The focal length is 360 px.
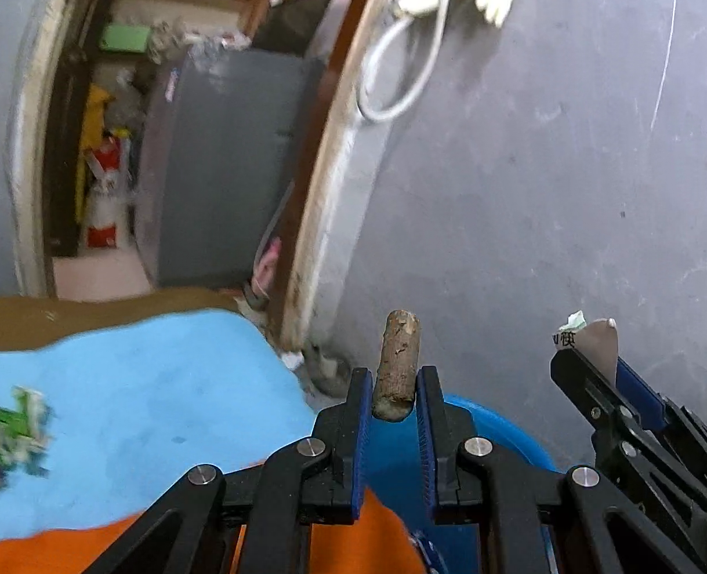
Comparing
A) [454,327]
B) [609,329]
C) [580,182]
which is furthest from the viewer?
[454,327]

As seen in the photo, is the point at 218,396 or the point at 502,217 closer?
the point at 218,396

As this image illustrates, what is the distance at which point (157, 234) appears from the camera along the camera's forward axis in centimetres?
100.3

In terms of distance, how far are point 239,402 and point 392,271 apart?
704mm

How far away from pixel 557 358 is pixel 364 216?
0.829m

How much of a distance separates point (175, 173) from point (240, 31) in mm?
1192

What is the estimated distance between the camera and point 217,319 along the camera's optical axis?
0.269 meters

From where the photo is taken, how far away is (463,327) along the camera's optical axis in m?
0.720

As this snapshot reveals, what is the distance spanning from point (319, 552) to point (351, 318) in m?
0.891

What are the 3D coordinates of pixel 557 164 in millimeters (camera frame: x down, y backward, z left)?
(-219, -525, -355)

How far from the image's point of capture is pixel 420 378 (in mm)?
113

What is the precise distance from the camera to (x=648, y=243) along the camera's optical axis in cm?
41.3

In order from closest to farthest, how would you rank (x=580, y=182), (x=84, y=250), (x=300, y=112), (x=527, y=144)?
(x=580, y=182) < (x=527, y=144) < (x=300, y=112) < (x=84, y=250)

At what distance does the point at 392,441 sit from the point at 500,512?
16.14 inches

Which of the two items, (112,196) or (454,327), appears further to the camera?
(112,196)

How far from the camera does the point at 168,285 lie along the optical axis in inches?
43.07

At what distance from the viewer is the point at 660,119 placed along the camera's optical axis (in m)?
0.359

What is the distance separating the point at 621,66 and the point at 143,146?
149.2 cm

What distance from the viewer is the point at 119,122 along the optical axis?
3.899 ft

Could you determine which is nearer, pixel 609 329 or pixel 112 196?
pixel 609 329

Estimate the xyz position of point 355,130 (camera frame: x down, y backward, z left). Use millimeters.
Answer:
(-378, -804, 0)

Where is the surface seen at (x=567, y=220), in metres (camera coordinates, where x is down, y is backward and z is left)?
(-0.116, -0.524, -0.365)

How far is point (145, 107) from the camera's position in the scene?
115.9cm
